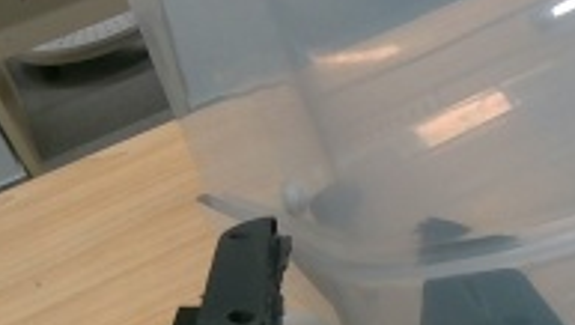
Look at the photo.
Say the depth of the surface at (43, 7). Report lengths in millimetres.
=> 1355 millimetres
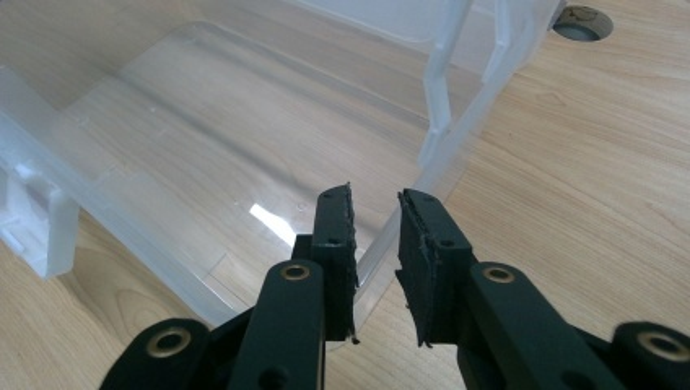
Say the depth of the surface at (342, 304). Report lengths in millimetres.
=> 79 millimetres
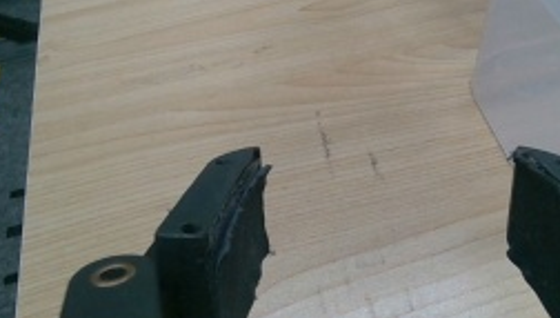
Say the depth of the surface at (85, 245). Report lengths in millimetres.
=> 235 millimetres
